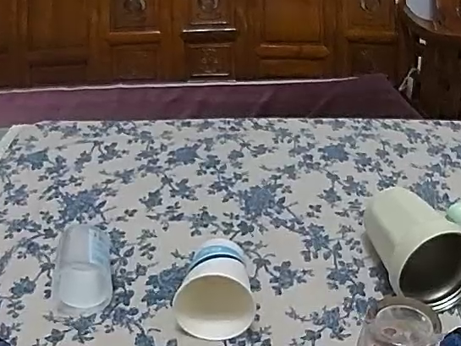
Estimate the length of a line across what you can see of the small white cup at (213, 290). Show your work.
Real span ≈ 6.6 cm
Endpoints: (173, 298), (249, 283)
Span in the image = √((249 - 173)² + (298 - 283)²) = 77 px
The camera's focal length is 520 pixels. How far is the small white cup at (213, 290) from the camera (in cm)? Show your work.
Distance = focal length × real span / span in the image = 520 × 6.6 / 77 = 44.6 cm
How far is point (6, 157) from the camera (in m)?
0.781
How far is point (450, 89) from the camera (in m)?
1.111
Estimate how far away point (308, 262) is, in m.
0.549
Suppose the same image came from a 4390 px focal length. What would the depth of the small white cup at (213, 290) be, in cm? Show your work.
Distance = focal length × real span / span in the image = 4390 × 6.6 / 77 = 376.3 cm
